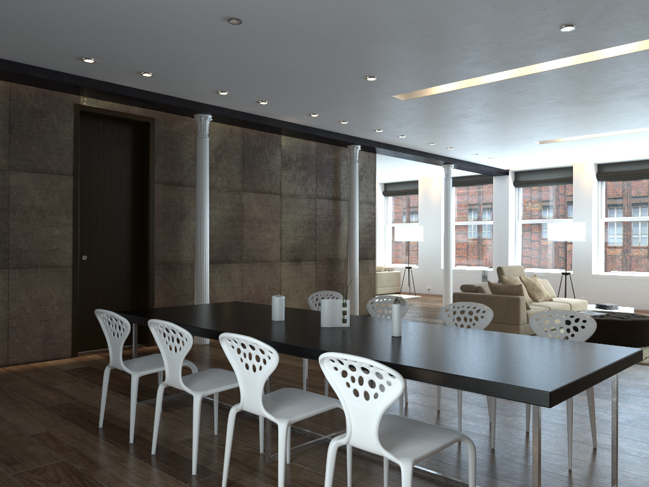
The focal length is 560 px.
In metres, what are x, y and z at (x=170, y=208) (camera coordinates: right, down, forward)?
(-1.94, -0.44, 7.08)

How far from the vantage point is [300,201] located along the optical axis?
8734 millimetres

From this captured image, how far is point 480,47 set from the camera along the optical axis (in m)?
4.92

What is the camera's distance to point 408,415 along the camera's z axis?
4.15 meters

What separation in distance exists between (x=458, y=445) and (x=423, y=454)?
4.82ft

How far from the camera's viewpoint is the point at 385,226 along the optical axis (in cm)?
1584

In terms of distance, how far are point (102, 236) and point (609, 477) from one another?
571 cm

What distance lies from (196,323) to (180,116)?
4.19 metres

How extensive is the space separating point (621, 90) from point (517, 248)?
7.25 m

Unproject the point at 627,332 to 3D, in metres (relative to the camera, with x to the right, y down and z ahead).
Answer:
(3.70, 1.09, 6.86)

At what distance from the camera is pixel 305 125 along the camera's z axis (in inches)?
323

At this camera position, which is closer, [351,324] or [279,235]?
[351,324]

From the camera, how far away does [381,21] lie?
172 inches

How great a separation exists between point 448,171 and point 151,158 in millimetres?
6454

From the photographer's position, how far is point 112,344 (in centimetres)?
373

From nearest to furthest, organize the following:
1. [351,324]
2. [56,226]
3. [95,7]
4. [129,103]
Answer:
[351,324], [95,7], [56,226], [129,103]

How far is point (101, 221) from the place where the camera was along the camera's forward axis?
21.9 feet

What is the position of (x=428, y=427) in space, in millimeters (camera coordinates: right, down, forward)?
(461, 814, 2486)

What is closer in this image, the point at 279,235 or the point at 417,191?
the point at 279,235

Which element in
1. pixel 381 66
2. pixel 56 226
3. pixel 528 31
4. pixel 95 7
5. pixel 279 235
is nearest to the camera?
pixel 95 7

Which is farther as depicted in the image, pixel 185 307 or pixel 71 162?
pixel 71 162

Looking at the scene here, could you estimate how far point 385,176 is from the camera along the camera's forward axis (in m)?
14.2

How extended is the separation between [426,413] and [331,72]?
11.2 feet
